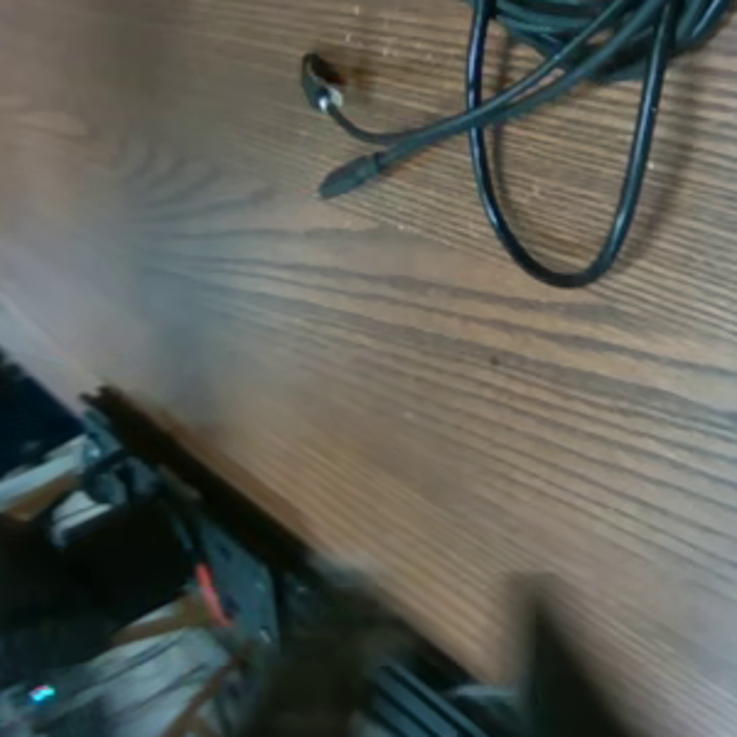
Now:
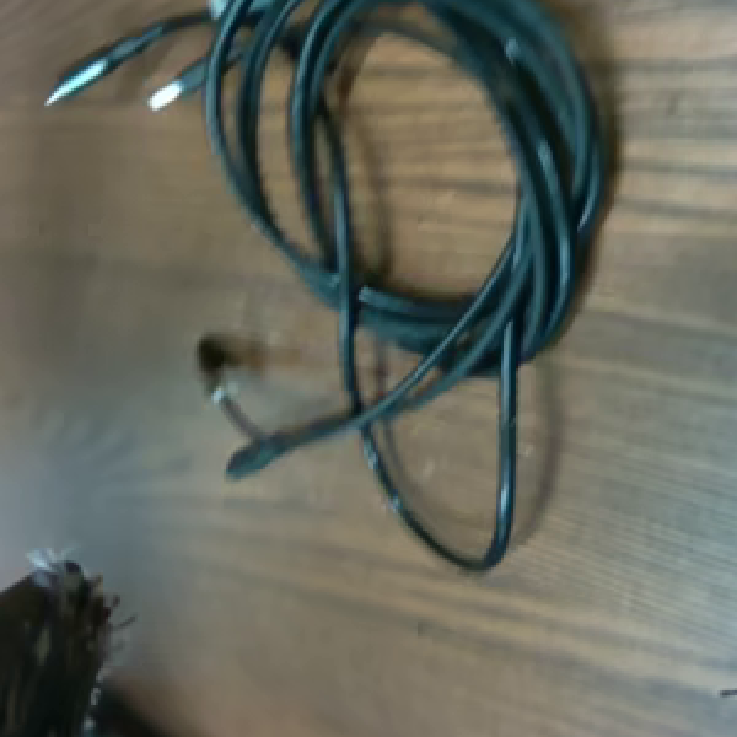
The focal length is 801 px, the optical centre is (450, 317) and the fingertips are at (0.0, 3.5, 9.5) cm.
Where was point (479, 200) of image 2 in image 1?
out of view
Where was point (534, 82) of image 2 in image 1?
out of view
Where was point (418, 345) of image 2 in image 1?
[551, 39]
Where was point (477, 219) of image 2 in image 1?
out of view
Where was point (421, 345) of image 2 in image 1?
[554, 39]
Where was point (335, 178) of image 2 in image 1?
out of view
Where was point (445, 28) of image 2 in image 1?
out of view
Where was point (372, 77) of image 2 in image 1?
out of view
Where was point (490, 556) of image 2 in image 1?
[589, 272]
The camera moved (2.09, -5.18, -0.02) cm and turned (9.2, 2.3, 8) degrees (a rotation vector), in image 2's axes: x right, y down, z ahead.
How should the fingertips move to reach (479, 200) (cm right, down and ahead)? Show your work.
In image 1: out of view, so can't triangulate
Estimated depth ≈ 21.8 cm
Right of the camera = (x - centre x) · depth / focal length = (479 - 450) · 21.8 / 801 = 0.8 cm
Down from the camera = (y - centre y) · depth / focal length = (200 - 317) · 21.8 / 801 = -3.2 cm
Offset = (right, down, depth) - fingertips = (0.8, -3.2, 21.8) - (0.0, 3.5, 9.5) = (0.8, -6.7, 12.3) cm
If I closed now, would that point be between the fingertips? no
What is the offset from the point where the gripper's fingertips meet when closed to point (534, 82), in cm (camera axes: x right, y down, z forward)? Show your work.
In image 1: out of view, so can't triangulate
Estimated depth ≈ 18.4 cm
Right of the camera = (x - centre x) · depth / focal length = (534 - 450) · 18.4 / 801 = 1.9 cm
Down from the camera = (y - centre y) · depth / focal length = (82 - 317) · 18.4 / 801 = -5.4 cm
Offset = (right, down, depth) - fingertips = (1.9, -5.4, 18.4) - (0.0, 3.5, 9.5) = (1.9, -8.9, 8.9) cm
If I closed now, would that point be between the fingertips? no
